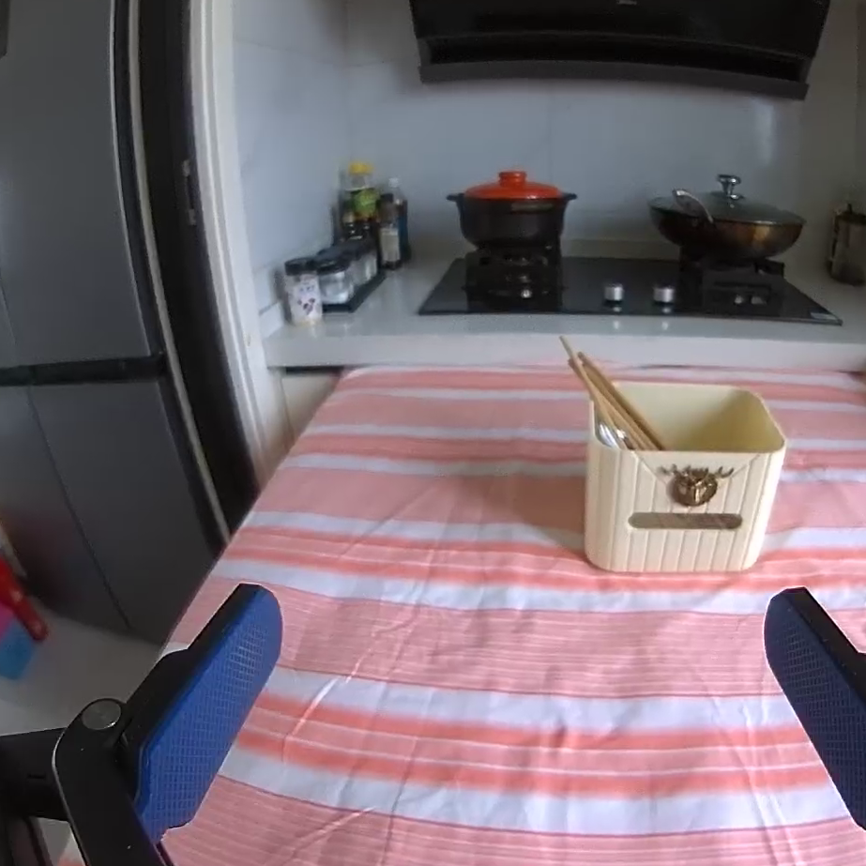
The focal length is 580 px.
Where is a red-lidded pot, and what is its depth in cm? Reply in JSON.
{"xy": [522, 213], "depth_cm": 101.0}
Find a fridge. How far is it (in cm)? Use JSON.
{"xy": [53, 205], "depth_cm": 71.5}
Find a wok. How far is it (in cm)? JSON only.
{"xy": [724, 226], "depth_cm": 93.5}
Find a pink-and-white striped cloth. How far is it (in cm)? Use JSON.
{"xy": [522, 784], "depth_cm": 31.6}
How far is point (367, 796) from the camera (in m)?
0.303
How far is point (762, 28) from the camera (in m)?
0.942
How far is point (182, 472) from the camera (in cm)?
94.6
